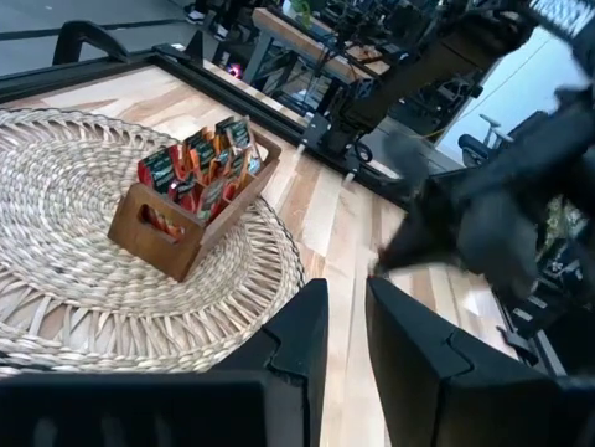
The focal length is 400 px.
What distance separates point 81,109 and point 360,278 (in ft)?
1.350

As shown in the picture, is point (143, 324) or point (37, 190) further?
point (37, 190)

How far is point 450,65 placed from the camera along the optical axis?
51.3 centimetres

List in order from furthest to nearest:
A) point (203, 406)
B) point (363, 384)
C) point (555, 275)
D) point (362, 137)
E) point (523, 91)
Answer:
point (523, 91) → point (555, 275) → point (362, 137) → point (363, 384) → point (203, 406)

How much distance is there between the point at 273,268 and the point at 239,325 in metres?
0.099

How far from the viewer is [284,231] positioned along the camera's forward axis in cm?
51.5

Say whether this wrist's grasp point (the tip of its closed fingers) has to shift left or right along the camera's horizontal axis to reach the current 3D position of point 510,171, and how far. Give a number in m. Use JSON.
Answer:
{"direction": "right", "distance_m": 0.144}

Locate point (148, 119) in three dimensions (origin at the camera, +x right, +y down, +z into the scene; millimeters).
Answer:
(-209, -145, 571)

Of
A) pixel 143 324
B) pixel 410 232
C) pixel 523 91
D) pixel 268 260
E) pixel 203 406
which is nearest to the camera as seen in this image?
pixel 203 406

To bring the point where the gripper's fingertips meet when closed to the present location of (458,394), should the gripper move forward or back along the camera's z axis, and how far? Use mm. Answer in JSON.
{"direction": "back", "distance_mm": 56}

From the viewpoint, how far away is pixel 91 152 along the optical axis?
0.447 m

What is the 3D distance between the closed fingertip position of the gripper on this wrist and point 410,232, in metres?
0.250

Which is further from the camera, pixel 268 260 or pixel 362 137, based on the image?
pixel 362 137

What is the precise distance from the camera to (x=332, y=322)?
431 mm

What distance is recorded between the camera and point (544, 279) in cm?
83.4

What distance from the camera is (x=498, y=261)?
0.887 feet

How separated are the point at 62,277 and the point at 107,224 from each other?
7.7 cm

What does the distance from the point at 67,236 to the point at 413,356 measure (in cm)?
34.9

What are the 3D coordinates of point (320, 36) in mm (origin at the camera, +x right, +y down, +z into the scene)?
(119, -959, 2065)

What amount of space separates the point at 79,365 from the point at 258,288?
17.8 cm

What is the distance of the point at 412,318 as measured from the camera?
3.09 inches

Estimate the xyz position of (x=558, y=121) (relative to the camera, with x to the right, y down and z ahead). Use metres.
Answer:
(0.186, -0.073, 0.278)

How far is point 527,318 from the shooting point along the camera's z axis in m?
0.871

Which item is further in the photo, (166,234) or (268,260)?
(268,260)

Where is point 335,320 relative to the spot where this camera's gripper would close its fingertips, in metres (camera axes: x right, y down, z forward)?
(0.027, 0.086, 0.326)

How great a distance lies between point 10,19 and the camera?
2.476 meters

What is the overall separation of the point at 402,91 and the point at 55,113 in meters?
0.469
